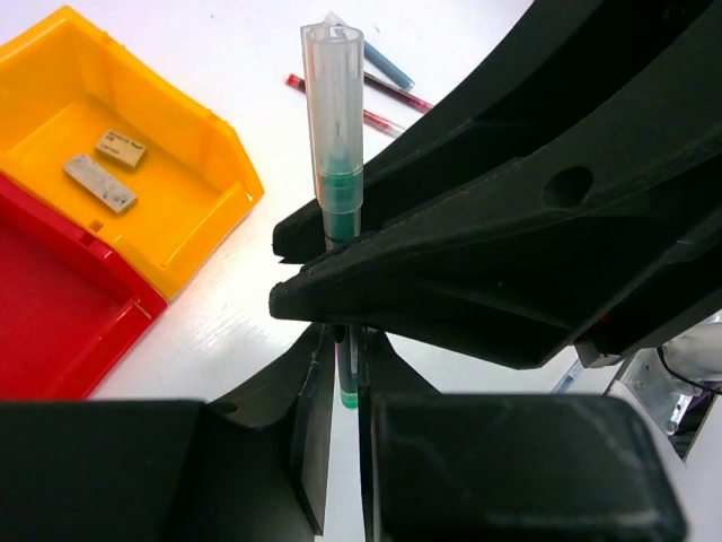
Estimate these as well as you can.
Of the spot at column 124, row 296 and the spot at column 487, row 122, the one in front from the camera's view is the spot at column 487, row 122.
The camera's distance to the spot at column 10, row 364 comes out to 29.7 centimeters.
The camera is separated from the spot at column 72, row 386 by 27.6 centimeters.
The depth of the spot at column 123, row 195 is 34.0 centimeters.
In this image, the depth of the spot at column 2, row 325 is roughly 30.2 centimeters.
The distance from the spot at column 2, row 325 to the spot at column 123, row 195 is 12.2 centimeters.
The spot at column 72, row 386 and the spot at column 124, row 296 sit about 6.6 centimeters from each other.
